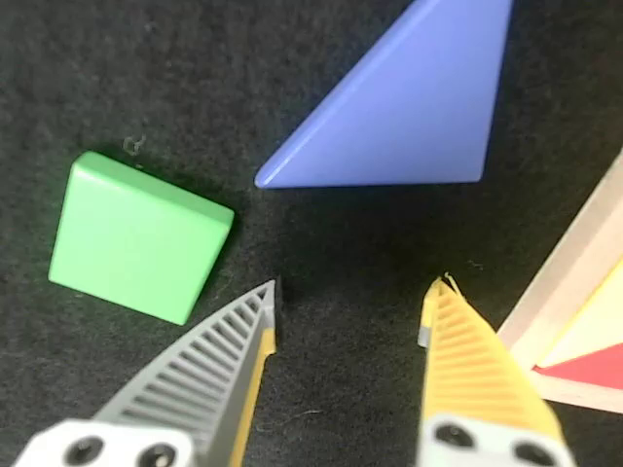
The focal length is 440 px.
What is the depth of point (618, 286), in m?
0.112
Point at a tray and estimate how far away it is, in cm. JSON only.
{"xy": [574, 282], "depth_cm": 11.2}
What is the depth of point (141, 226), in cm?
10.1
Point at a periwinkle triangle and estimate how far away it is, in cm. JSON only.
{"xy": [409, 108], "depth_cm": 8.3}
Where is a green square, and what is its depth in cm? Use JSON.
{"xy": [137, 236], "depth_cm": 10.2}
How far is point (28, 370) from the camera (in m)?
0.141
